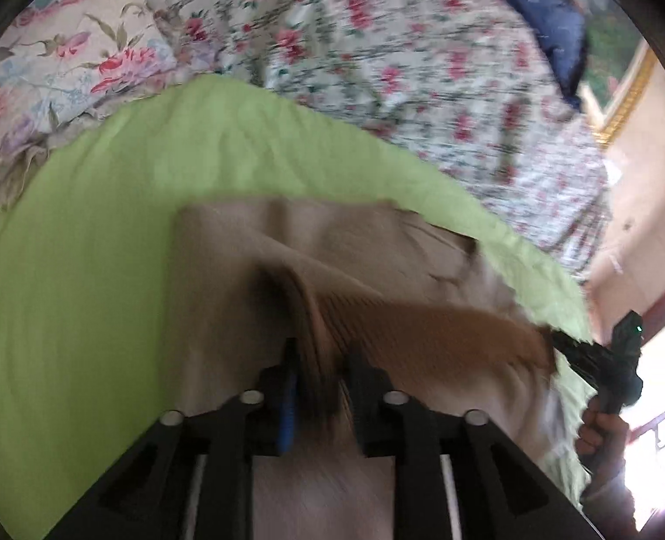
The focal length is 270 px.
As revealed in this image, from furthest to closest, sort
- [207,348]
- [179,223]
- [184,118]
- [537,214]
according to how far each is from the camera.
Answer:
[537,214] → [184,118] → [179,223] → [207,348]

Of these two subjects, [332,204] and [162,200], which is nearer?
[162,200]

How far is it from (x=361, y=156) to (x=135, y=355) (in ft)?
1.012

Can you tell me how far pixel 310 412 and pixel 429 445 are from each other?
0.055 metres

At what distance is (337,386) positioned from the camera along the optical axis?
102 millimetres

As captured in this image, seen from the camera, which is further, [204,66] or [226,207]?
[204,66]

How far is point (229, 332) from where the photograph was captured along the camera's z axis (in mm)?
125

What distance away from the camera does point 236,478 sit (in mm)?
45

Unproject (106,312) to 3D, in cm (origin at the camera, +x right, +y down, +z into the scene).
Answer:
(-12.5, 2.2, 10.8)

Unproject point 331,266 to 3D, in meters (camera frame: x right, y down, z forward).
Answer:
(-0.001, -0.003, 0.182)

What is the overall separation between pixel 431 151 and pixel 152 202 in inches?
16.18

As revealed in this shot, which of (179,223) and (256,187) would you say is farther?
(256,187)

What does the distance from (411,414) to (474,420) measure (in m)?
0.020

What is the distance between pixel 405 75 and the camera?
11.48 inches

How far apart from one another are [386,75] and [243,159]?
0.239 meters

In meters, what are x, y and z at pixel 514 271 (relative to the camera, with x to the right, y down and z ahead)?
(0.333, 0.000, 0.411)

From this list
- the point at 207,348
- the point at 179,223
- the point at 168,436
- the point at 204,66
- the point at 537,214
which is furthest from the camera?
the point at 537,214

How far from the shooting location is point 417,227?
0.879ft

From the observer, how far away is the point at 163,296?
13.2 centimetres

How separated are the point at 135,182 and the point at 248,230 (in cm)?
10.2

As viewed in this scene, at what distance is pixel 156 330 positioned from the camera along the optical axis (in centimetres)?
12.0

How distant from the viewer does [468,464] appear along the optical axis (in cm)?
5.1

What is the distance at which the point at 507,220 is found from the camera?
1.724 feet
